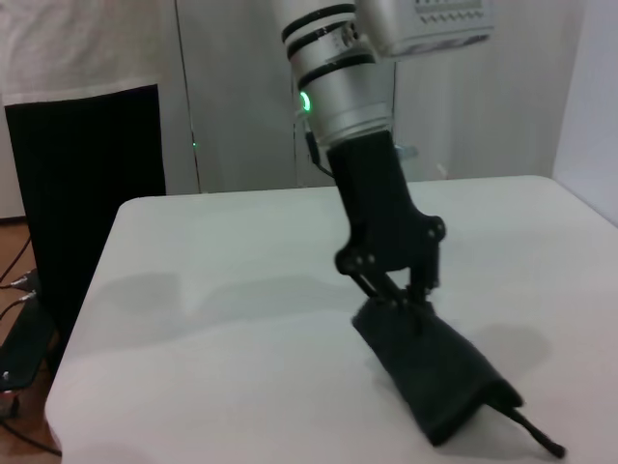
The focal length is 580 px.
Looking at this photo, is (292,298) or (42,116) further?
(42,116)

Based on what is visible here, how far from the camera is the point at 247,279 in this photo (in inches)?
23.27

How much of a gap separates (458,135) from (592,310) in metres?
1.025

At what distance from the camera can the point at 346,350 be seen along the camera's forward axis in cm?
49.5

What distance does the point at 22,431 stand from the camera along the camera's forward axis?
1.329 meters

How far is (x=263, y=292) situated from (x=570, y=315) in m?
0.286

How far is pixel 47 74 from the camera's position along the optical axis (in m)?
1.037

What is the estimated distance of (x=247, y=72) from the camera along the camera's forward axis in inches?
73.69

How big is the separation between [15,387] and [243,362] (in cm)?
106.9

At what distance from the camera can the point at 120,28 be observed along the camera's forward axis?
106.8cm

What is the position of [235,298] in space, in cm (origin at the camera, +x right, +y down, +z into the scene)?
(-7.7, 6.2, 56.3)

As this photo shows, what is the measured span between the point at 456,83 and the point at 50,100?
0.946 m

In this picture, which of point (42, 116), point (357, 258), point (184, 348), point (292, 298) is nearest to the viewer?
point (357, 258)

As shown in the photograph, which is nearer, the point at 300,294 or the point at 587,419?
the point at 587,419

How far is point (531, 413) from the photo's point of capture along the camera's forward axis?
43.2 centimetres

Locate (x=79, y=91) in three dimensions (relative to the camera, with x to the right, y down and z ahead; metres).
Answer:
(-0.431, -0.260, 1.079)

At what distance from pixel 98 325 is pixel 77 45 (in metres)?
0.694

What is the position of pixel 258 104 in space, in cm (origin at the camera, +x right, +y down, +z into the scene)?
(-18.8, -42.4, 192.5)

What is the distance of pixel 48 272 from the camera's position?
1.272m

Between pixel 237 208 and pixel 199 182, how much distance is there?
1.378 m

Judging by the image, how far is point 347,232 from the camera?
682 mm

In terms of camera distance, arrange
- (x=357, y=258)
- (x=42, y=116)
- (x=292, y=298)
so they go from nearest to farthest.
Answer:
(x=357, y=258) < (x=292, y=298) < (x=42, y=116)

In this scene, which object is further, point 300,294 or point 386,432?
point 300,294
